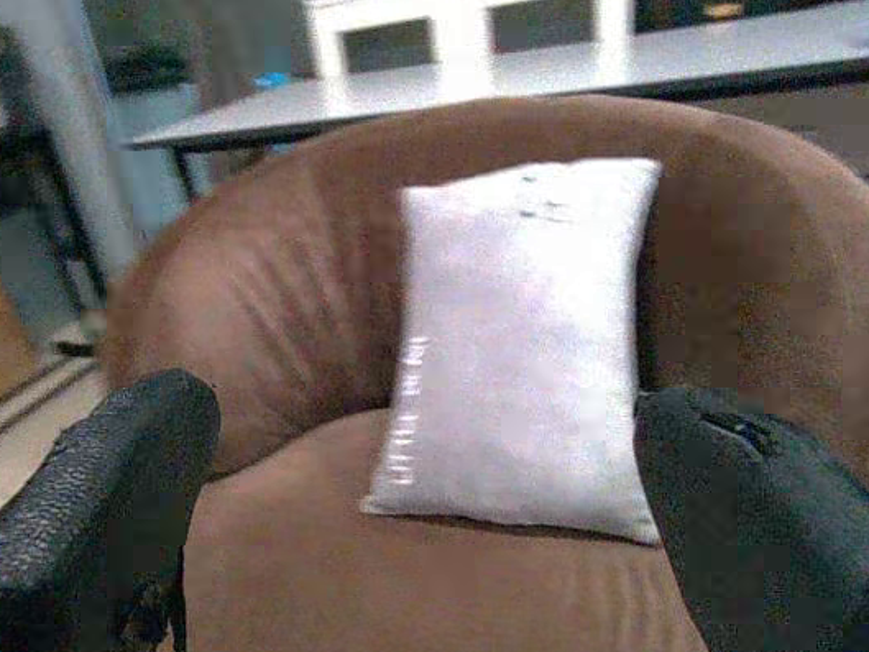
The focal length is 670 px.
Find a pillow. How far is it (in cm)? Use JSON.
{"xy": [513, 401], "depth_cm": 62.8}
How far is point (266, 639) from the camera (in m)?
0.60
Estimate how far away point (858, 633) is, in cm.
6.1
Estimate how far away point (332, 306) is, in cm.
88.7
